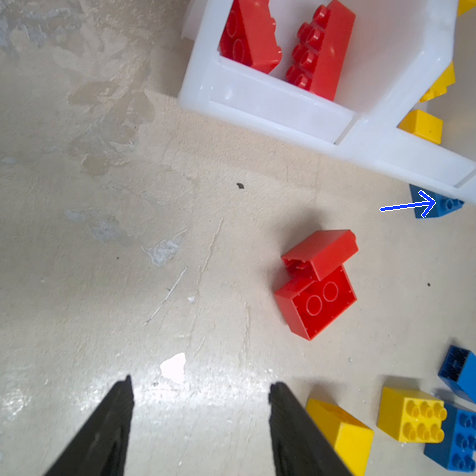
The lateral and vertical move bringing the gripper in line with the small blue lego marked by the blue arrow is 20 cm to the right and 1 cm up.
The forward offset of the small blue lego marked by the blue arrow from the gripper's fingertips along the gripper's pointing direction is 16 cm.
